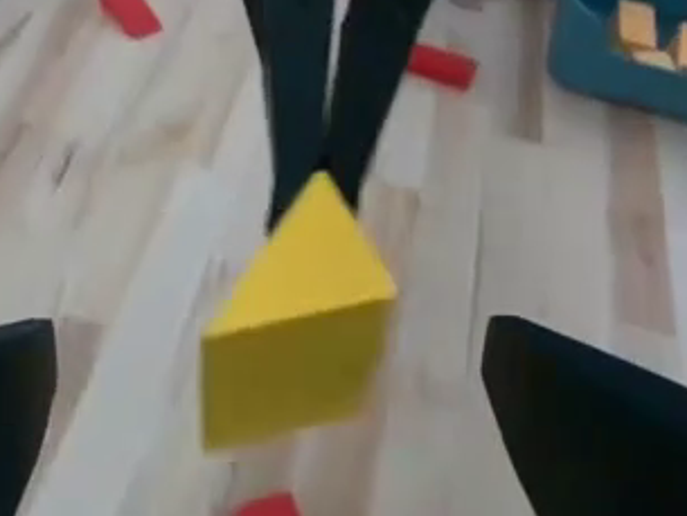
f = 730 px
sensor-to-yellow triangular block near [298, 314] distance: 0.109 metres.
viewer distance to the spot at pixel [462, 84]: 0.645 metres.
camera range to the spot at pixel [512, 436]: 0.106 metres.
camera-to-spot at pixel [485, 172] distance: 0.592 metres.
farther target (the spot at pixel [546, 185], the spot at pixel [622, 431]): The spot at pixel [546, 185].
